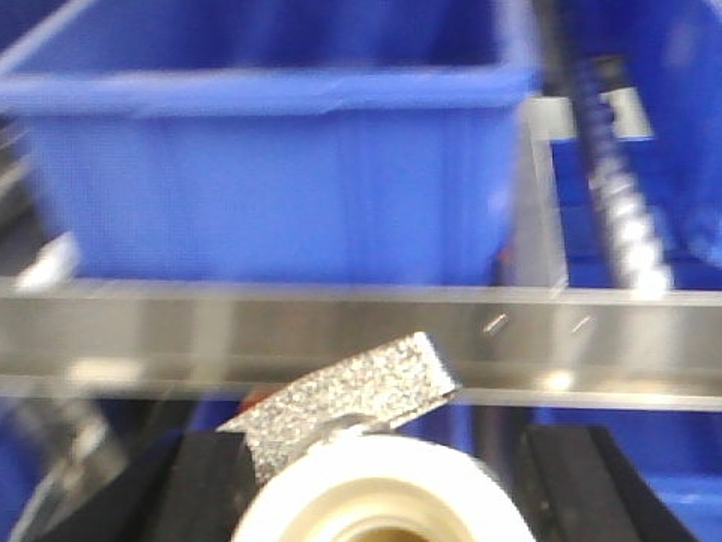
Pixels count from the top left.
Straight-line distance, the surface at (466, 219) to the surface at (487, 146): 0.055 metres.
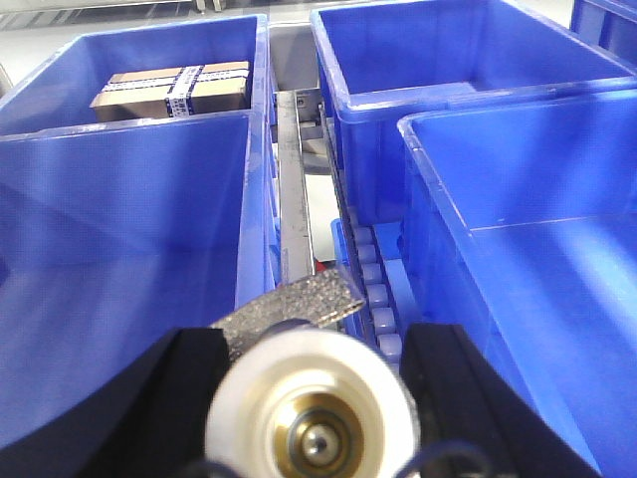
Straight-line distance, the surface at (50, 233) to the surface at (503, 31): 0.770 metres.
